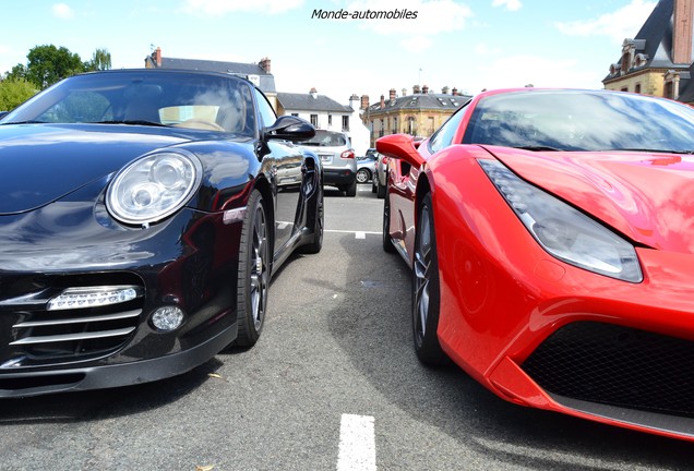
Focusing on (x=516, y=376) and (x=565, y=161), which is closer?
(x=516, y=376)

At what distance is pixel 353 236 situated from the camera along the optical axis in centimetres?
703

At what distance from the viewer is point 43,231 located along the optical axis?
77.0 inches

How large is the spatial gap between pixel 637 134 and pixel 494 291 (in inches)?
54.7

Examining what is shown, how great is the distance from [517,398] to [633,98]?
81.4 inches

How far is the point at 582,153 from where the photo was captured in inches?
93.6

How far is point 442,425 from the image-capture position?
2.10 meters

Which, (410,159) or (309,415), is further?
(410,159)

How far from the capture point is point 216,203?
2287 mm

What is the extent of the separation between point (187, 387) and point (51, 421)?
49 centimetres

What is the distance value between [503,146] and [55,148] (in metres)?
1.80

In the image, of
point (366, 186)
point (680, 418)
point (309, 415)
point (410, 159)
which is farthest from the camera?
point (366, 186)

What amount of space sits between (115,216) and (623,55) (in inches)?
2513

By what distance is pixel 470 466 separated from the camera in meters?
1.84

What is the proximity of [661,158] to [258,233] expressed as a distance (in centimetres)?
174

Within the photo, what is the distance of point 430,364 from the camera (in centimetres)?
259

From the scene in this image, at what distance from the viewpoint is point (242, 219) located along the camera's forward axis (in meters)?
2.49

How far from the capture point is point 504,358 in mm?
1818

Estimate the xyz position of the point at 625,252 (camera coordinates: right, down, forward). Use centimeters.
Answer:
(81, 5, 175)

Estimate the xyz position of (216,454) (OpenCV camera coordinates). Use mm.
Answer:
(-401, 674, 1866)

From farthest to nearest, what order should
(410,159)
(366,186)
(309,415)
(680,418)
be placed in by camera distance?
(366,186)
(410,159)
(309,415)
(680,418)

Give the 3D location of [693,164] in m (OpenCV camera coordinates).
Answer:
(1.26, -0.26, 2.20)
